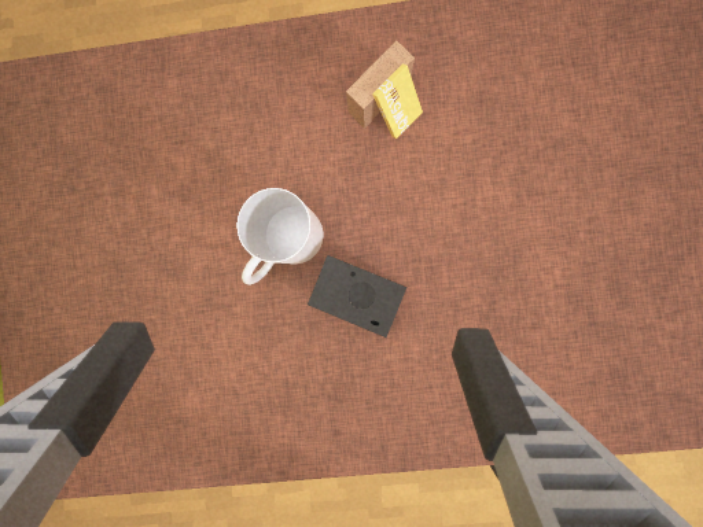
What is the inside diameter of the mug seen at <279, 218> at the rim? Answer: 7.7 centimetres
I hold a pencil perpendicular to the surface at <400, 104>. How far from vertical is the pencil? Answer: 58°
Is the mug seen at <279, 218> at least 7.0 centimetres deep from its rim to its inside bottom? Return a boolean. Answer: True
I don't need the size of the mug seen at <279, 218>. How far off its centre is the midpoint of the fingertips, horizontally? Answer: 10.8 centimetres
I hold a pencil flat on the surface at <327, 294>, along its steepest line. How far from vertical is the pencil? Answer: 90°
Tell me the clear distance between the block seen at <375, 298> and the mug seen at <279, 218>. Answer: 2.0 centimetres
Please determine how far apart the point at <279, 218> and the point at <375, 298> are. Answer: 17.2 centimetres
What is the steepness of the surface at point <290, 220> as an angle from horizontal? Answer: 0°
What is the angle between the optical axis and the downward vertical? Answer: 3°
